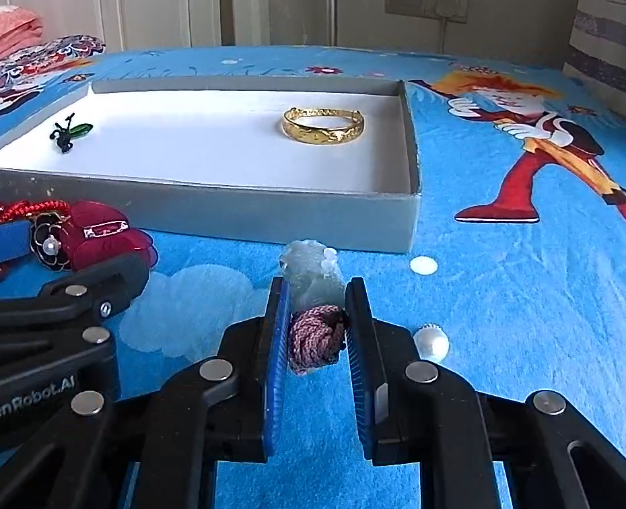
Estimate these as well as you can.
**the surface at (270,427) vs the surface at (54,146), which is further away
Answer in JSON.**
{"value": "surface at (54,146)"}

**Of the two, the surface at (573,338) and the surface at (400,188), which one is farther back? Answer in JSON.**
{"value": "surface at (400,188)"}

**Depth check: is the surface at (2,347) in front of the surface at (18,106) from the camera's point of view? Answer in JSON.**
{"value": true}

**How far from the camera would you say the surface at (513,84) is, in cm? Answer in JSON.**
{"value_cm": 42.3}

